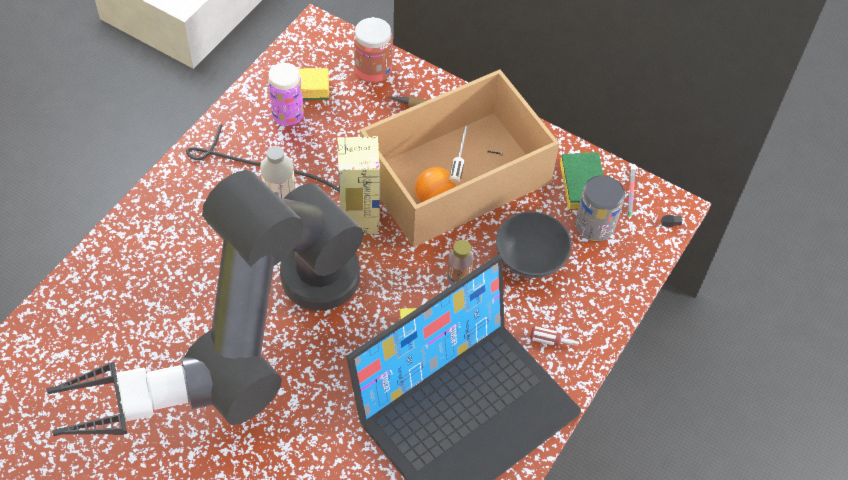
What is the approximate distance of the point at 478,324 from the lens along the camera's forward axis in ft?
6.55

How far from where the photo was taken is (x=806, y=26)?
225.6 centimetres

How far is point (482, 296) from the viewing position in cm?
195.2

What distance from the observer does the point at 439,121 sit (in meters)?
2.25

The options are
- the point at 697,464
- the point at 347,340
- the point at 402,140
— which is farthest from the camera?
the point at 697,464

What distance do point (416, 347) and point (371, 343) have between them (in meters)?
0.11

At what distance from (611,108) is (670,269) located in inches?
26.73

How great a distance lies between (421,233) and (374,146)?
0.20 m

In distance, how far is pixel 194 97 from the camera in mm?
3393

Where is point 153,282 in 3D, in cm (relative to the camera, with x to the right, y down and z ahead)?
(-47.5, 7.5, 209.6)

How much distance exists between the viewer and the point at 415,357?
1929 mm

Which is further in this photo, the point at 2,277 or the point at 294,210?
the point at 2,277

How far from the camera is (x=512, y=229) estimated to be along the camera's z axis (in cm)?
215.3

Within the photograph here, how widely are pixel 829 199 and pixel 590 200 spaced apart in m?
1.44

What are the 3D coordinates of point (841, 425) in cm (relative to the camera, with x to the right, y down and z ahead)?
(101.3, 45.0, 289.6)

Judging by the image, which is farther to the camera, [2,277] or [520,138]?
[2,277]

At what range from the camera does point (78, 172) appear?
3.23m
